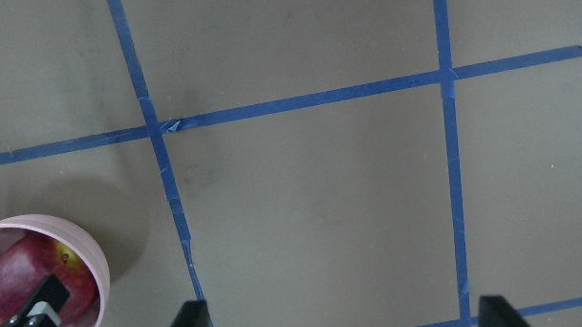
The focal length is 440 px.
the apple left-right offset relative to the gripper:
Left: 217 mm.
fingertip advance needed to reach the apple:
166 mm.
